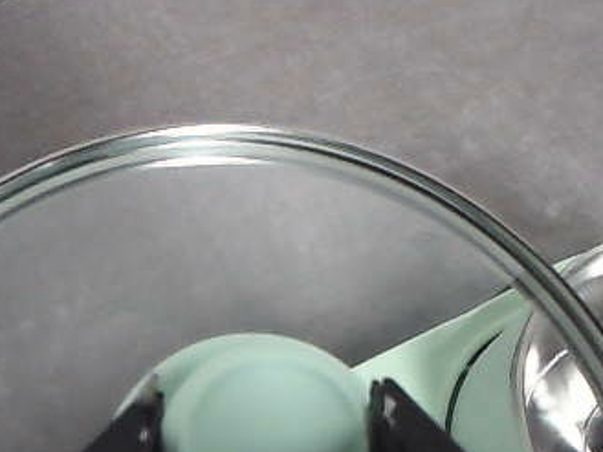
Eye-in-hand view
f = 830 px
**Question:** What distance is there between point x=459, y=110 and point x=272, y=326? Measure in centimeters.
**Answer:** 19.0 centimeters

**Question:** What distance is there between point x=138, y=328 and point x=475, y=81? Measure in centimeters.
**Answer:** 26.8 centimeters

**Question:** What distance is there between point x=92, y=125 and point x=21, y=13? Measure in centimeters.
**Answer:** 9.4 centimeters

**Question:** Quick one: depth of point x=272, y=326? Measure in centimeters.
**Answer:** 44.6 centimeters

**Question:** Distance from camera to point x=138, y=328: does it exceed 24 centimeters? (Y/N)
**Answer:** Y

